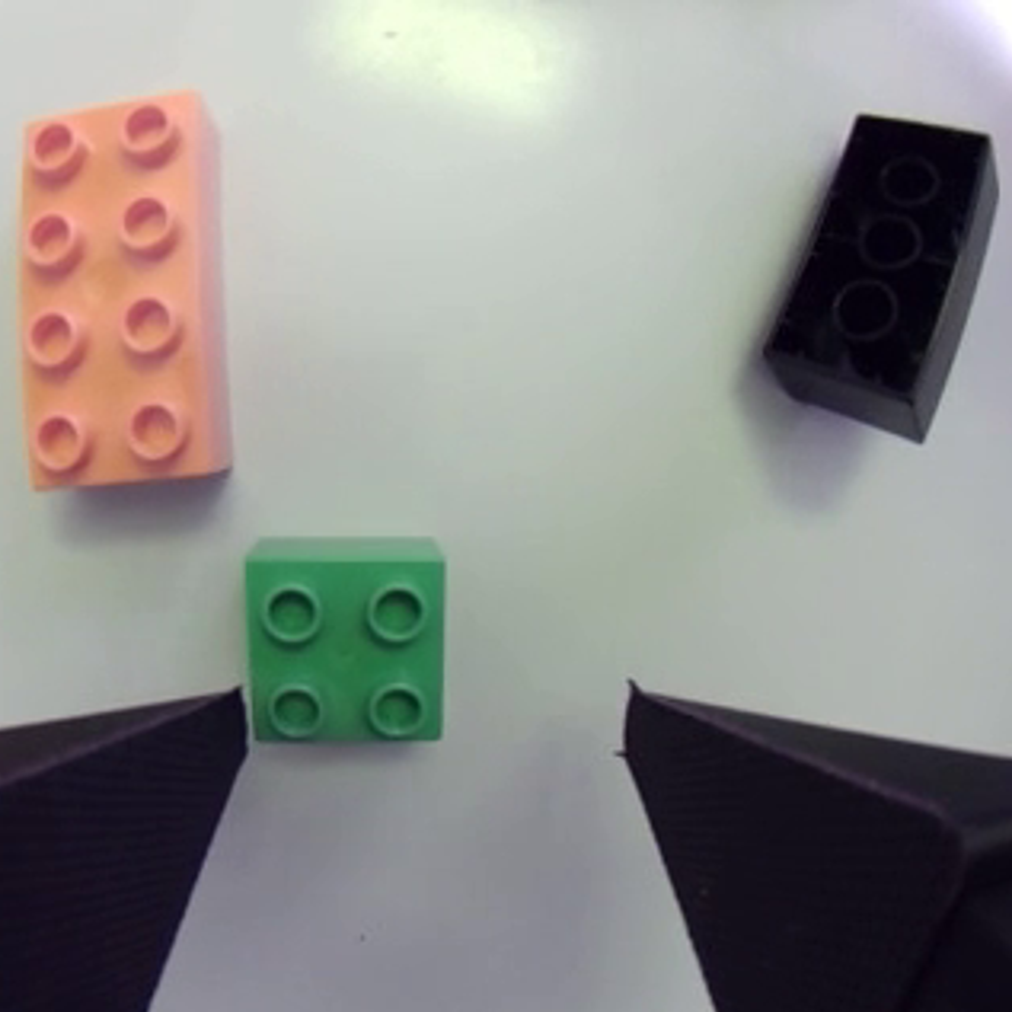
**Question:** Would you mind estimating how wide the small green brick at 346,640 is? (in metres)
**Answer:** 0.031

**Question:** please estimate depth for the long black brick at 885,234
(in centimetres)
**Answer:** 11.0

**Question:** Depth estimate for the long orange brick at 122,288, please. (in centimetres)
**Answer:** 10.1

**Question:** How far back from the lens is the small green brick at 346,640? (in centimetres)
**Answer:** 11.2

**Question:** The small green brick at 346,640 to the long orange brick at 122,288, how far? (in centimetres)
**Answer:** 6.5

